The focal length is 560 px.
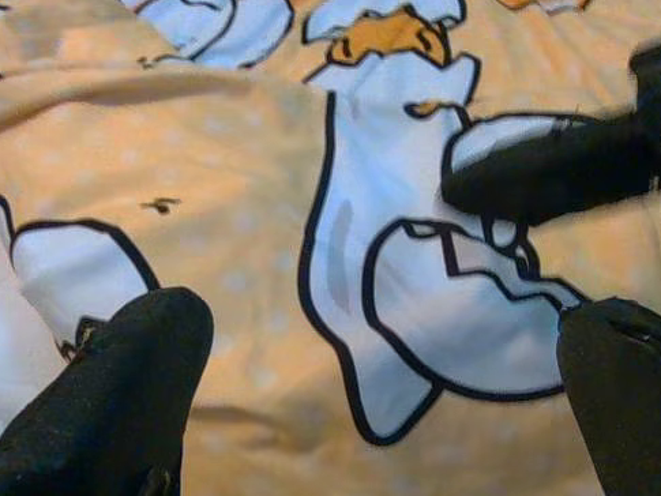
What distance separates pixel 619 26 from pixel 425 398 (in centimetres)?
34.0

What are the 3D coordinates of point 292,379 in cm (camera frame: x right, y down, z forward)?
(-1.7, 5.9, 24.2)

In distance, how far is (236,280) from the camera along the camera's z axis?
263 millimetres

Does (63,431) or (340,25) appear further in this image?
(340,25)

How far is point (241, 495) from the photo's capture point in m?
0.248

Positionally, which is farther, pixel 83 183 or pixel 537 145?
pixel 83 183

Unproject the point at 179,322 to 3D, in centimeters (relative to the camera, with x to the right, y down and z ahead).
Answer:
(-2.5, 1.2, 8.9)

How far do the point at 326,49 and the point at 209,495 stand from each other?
0.344m

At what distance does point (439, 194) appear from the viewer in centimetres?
31.3

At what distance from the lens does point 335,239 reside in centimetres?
28.7

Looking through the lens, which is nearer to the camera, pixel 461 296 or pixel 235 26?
pixel 461 296

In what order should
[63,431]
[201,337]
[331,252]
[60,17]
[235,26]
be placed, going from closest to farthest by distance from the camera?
1. [63,431]
2. [201,337]
3. [331,252]
4. [60,17]
5. [235,26]

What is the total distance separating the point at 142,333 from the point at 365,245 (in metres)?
0.212

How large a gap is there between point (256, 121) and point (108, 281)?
0.130m

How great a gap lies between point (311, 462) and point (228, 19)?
1.386 ft

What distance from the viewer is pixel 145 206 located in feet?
0.923

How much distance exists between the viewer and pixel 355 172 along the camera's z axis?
327 millimetres

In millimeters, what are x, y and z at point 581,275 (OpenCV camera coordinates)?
(128, 15, 278)

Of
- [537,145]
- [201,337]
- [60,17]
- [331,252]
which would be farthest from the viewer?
[60,17]

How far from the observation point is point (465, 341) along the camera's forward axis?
25.5cm

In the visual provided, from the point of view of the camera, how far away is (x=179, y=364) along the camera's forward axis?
0.284 ft

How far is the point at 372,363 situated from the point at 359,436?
33 mm

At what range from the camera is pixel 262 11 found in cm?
52.1
